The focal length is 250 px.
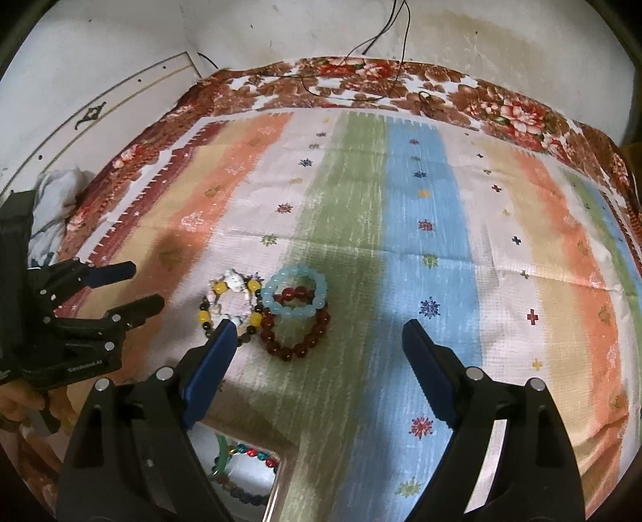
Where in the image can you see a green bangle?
(223, 453)

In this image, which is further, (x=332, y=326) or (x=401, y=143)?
(x=401, y=143)

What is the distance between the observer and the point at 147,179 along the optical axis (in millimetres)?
433

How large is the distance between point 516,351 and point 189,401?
28.1 centimetres

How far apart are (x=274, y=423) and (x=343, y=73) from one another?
94.2 centimetres

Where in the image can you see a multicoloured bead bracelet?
(249, 451)

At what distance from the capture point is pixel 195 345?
21.7 centimetres

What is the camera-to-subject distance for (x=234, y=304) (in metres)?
0.25

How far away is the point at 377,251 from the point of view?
277 mm

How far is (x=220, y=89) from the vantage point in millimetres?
696

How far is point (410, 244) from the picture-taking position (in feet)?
0.92

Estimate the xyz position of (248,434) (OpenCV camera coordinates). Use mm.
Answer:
(-63, 152, 168)

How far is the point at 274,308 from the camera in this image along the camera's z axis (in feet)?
0.75

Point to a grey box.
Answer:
(280, 473)

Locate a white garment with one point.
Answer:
(52,192)

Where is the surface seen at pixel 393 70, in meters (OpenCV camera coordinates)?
(0.255, -0.665, 0.647)

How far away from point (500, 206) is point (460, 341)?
24.3 cm

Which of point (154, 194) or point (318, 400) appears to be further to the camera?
point (154, 194)

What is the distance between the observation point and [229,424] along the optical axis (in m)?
0.17

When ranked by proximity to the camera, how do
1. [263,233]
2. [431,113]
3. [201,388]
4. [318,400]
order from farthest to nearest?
[431,113] → [263,233] → [318,400] → [201,388]

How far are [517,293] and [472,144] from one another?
0.37m
